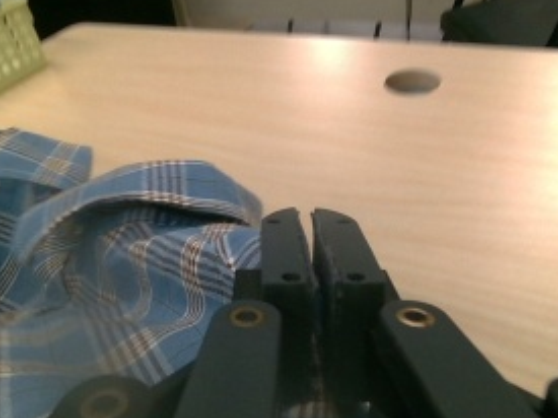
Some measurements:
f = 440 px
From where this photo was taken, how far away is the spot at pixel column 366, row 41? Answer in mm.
Seen from the camera, the spot at pixel column 366, row 41 lies at a depth of 482 millimeters.
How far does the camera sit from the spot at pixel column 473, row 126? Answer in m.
The camera sees the spot at pixel column 473, row 126 at a depth of 0.344 meters.
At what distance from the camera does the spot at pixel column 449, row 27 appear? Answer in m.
The spot at pixel column 449, row 27 has a depth from the camera of 1.070 meters.
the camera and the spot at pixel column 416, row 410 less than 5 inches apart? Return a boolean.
True
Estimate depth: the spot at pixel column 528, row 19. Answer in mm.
The camera sees the spot at pixel column 528, row 19 at a depth of 974 millimeters.
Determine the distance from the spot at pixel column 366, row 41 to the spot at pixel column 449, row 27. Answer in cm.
The straight-line distance between the spot at pixel column 366, row 41 and the spot at pixel column 449, row 27 is 71.2 centimeters.
